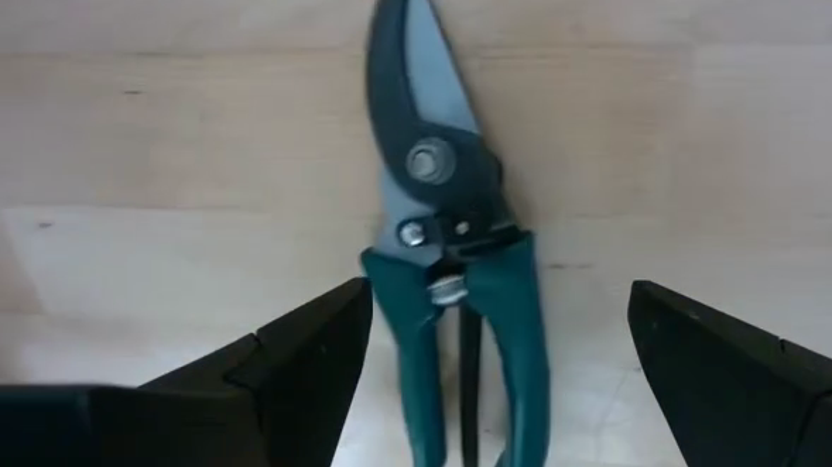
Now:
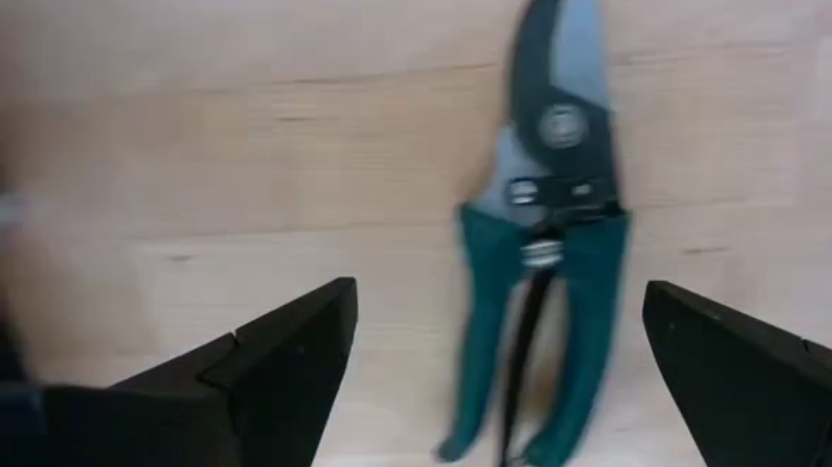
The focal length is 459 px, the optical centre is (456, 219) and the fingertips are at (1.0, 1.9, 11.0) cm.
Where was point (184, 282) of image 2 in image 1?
[52, 248]
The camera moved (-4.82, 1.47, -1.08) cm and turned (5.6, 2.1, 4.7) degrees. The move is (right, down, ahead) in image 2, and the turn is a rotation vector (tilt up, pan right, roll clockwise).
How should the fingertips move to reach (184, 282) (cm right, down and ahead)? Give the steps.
In image 1: (52, 248)
Lens distortion: small
With the camera's turn undone = (52, 248) rotated by (-5.6, -2.1, -4.7) degrees = (21, 331)
Parallax in x = 21 - 184 = -163 px
Pixels from centre = 21 - 456 = -435 px
Depth = (focal length × move right - pixels from centre × move ahead) / parallax = (459 × (-4.82) - (-435) × (-1.08)) / (-163) = (-2212.38 - 469.8) / (-163) = -2682.18 / (-163) = 16.5 cm
Right of the camera = (x - centre x) × depth / focal length = (184 - 456) × 16.5 / 459 = -9.8 cm
Down from the camera = (y - centre y) × depth / focal length = (282 - 219) × 16.5 / 459 = 2.3 cm
From the fingertips = (right, down, depth) - fingertips = (-9.8, 2.3, 16.5) - (1.0, 1.9, 11.0) = (-10.8, 0.4, 5.5) cm
Would the fingertips close on that exact spot? no
